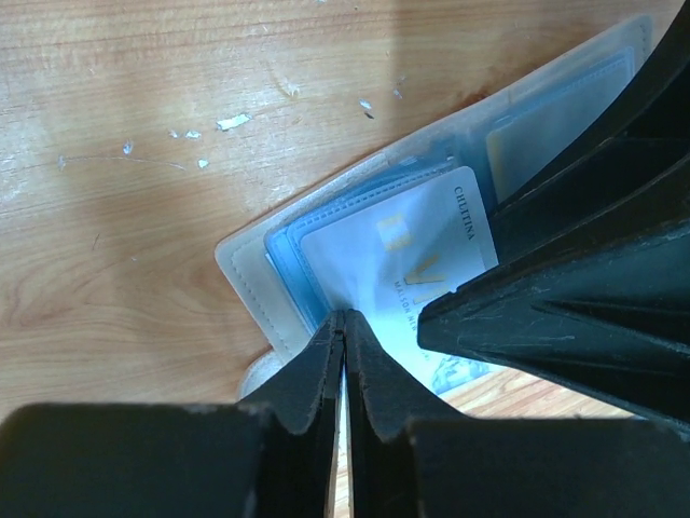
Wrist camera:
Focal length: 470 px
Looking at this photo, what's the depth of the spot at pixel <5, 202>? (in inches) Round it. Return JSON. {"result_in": 4}
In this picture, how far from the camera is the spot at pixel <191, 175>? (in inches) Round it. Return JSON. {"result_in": 5}
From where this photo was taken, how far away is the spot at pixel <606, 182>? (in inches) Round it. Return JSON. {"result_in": 5}
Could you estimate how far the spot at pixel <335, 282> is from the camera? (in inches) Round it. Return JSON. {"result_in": 6}
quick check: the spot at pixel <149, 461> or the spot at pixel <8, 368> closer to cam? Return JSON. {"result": "spot at pixel <149, 461>"}
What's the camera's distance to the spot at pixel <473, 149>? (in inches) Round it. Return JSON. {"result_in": 6}
